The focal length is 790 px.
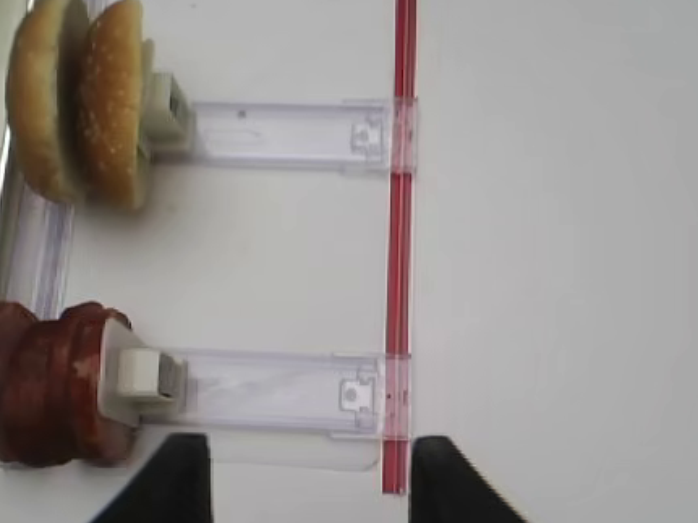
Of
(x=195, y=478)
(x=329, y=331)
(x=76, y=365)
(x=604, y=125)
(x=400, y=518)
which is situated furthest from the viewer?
(x=604, y=125)

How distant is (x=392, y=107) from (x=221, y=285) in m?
0.122

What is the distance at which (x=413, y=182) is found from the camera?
1.251 ft

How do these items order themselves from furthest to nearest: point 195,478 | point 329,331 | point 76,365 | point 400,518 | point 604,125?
point 604,125 → point 329,331 → point 400,518 → point 76,365 → point 195,478

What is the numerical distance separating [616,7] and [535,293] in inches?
6.21

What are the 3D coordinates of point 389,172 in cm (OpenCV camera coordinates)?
(1.9, -4.3, 38.3)

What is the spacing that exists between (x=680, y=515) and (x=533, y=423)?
68 millimetres

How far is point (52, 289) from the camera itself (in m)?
0.364

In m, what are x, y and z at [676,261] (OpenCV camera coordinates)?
(0.148, 0.000, 0.369)

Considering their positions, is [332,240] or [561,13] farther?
[561,13]

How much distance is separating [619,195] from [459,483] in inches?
12.08

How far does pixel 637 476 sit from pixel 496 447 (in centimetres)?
5.9

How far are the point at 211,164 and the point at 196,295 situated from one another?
67 millimetres

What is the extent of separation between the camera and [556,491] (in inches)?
13.28

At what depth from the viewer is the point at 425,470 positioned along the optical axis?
0.104m

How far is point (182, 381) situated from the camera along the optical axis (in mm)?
344

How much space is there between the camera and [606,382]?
0.351 metres

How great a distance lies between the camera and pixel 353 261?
0.369 m

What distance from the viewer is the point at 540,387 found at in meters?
0.351

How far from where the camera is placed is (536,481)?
339 millimetres

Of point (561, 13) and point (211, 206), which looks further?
point (561, 13)

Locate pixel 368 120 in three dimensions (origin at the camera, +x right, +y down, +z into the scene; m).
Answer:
(0.009, -0.069, 0.391)

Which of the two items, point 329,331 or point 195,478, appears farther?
point 329,331
